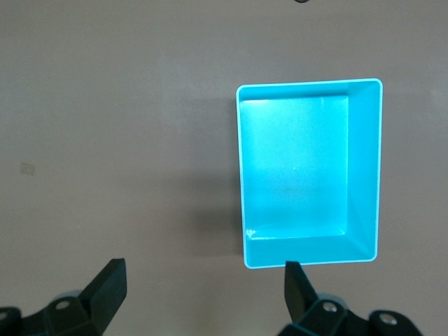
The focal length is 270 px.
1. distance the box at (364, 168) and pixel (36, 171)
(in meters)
roughly 0.652 m
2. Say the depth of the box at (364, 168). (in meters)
I'd say 0.504 m.
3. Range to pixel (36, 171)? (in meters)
Pixel (36, 171) sits about 0.555 m away.
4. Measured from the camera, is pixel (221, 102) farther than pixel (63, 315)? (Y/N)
Y
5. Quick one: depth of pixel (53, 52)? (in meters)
It's about 0.521 m away.
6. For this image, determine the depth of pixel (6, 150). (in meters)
The camera is 0.548 m from pixel (6, 150).
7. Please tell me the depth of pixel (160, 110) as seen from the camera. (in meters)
0.540 m or so.
